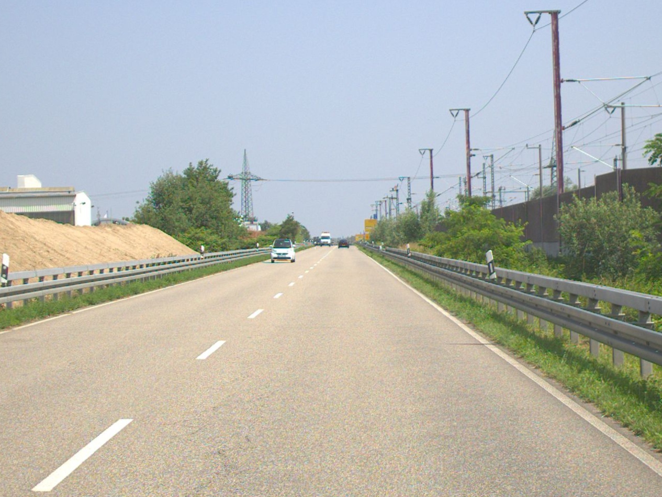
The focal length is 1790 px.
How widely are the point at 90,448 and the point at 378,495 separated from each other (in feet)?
9.99

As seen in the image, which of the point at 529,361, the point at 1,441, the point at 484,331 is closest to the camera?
the point at 1,441

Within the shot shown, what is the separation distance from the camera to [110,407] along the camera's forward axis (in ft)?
52.7

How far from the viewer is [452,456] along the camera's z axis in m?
12.5

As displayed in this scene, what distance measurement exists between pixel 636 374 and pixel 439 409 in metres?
3.80

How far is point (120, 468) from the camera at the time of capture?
11.8m

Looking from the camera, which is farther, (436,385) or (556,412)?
(436,385)

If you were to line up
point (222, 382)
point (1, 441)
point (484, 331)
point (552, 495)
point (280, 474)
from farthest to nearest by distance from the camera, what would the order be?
1. point (484, 331)
2. point (222, 382)
3. point (1, 441)
4. point (280, 474)
5. point (552, 495)

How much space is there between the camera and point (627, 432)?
46.3 ft

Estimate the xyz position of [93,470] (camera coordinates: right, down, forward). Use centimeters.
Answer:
(-155, 143, 1171)

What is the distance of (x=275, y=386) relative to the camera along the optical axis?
59.9 feet

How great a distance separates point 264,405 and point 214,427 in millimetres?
1857

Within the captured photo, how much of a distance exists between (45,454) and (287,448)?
1.73 meters

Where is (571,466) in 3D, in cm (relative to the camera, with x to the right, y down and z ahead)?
(161, 145, 1198)

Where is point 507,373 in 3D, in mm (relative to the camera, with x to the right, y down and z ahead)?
(1974, 1382, 20012)

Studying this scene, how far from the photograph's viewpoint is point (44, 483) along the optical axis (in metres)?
11.2

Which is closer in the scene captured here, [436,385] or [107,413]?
[107,413]

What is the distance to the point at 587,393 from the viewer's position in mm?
17477

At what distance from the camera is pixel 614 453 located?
1273 cm

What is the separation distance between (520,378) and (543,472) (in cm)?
784

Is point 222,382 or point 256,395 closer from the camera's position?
point 256,395

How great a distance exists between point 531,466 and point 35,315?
22.0 metres

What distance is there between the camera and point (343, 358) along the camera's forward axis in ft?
74.0
